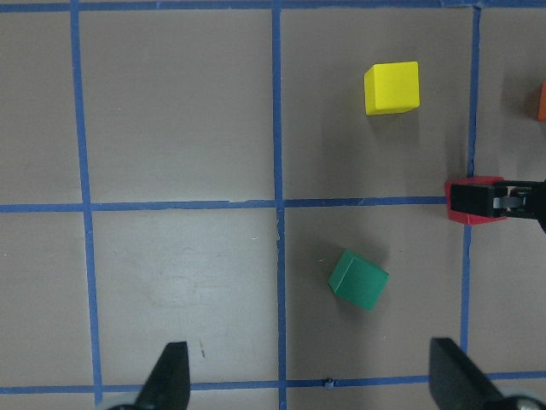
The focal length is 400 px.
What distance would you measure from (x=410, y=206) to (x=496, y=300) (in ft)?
0.560

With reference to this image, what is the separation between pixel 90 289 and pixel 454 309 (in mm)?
469

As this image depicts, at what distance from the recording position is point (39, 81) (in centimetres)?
47.3

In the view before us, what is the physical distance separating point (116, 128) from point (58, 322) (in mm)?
258

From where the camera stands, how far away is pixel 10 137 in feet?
1.570

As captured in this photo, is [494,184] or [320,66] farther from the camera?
[320,66]

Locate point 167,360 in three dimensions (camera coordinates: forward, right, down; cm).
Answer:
(13.0, -3.5, 5.0)

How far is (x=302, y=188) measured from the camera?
1.623 feet

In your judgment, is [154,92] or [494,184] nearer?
[494,184]

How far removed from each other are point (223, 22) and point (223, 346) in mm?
403

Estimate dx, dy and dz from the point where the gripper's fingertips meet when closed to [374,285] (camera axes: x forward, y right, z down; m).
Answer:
(0.299, 0.103, 0.034)

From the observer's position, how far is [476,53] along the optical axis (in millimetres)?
483

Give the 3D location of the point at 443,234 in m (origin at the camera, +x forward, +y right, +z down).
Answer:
(0.505, 0.214, 0.036)

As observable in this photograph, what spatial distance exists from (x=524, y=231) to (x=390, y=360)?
0.788 ft

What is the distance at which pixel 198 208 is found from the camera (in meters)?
0.494

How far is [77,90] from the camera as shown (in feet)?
1.559

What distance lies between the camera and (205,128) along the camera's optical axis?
48.4cm

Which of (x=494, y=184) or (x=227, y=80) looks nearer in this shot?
(x=494, y=184)

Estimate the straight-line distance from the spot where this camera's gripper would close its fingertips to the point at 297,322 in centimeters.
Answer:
36.5

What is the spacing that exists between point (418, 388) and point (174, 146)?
1.467ft

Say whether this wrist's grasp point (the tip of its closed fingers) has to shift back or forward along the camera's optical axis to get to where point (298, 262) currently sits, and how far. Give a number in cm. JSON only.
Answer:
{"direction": "forward", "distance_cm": 34.4}

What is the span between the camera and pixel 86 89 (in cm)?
47.5

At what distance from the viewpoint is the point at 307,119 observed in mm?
486

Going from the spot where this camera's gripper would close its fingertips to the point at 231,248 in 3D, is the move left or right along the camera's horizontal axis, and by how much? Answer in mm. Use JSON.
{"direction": "left", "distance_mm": 68}

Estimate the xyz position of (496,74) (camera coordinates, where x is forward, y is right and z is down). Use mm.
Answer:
(486, 272, -162)
